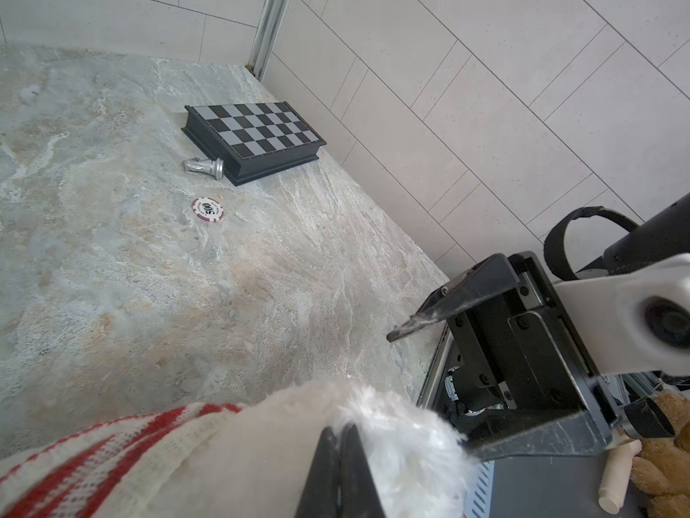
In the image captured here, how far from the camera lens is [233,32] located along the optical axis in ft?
2.16

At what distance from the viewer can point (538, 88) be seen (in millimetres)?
535

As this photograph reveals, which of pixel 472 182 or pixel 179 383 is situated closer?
pixel 179 383

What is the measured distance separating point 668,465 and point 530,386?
688 millimetres

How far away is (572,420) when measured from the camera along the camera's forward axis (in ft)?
0.47

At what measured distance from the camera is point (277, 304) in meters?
0.38

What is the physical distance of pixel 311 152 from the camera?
2.015 ft

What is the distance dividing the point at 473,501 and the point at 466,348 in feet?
0.92

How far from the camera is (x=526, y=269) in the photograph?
184 millimetres

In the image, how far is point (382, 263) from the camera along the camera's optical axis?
0.56 m

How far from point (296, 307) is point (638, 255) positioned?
0.33 meters

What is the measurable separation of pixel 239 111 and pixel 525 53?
0.51m

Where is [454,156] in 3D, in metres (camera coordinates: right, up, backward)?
(0.234, 0.203, -0.636)

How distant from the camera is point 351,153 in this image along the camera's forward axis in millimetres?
743

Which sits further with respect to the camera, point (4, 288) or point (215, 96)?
point (215, 96)

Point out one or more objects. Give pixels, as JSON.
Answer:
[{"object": "bear", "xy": [409, 453]}, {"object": "red-and-white striped sweater", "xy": [118, 448]}]

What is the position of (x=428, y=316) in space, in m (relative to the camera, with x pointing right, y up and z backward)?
(0.047, -0.031, -0.163)

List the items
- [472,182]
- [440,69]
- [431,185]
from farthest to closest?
[431,185]
[472,182]
[440,69]
